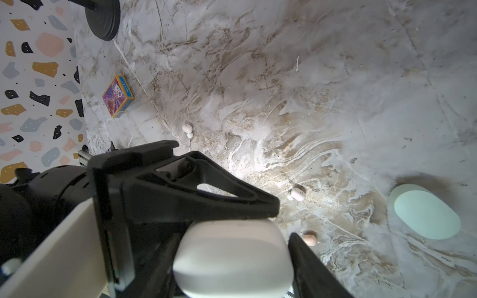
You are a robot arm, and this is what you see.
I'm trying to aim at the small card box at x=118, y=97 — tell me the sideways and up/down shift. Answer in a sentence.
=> Aligning the claw with the small card box in the gripper's own frame takes 27.6 cm left and 0.9 cm up.
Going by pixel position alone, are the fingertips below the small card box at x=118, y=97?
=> Yes.
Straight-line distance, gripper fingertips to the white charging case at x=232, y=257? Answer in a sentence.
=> The gap between the jaw tips and the white charging case is about 1.9 cm.
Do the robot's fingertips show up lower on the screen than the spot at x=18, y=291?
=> No.
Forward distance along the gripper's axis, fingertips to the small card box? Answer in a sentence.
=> Looking down the gripper's axis, the fingertips are behind the small card box by 34.9 cm.
